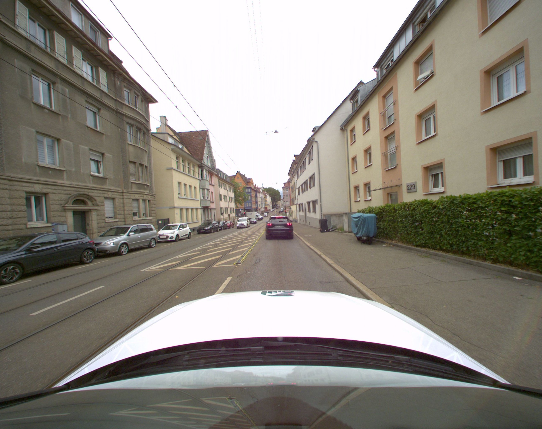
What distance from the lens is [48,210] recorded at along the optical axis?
11218mm

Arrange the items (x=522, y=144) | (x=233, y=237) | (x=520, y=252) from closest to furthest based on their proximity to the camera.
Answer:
(x=520, y=252) → (x=522, y=144) → (x=233, y=237)

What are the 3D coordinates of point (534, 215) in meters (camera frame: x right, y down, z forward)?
(4.75, 0.04, 3.71)

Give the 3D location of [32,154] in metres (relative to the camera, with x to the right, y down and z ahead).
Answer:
(-12.57, -2.99, 10.50)

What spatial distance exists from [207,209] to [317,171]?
23217 mm

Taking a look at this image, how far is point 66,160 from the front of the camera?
1223cm

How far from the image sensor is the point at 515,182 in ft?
21.1

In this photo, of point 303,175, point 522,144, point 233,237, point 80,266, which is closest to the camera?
point 522,144

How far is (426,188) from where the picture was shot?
9.98m

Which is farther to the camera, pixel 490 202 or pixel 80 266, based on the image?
pixel 80 266

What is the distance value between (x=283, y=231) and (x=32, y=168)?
13876mm

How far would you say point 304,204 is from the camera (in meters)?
30.4

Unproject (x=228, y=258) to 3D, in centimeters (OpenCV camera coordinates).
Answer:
(-185, 179, 807)

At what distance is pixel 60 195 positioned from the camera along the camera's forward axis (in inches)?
464

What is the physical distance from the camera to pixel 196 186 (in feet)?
103

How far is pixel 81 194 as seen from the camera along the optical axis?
1290cm

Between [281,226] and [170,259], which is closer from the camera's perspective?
[170,259]

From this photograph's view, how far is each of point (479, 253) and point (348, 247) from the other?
427cm

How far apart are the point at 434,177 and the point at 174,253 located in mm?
13580

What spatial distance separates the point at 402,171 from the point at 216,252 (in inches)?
438

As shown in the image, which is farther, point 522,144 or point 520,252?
point 522,144

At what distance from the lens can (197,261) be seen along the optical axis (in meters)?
8.00

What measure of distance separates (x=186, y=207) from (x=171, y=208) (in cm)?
296
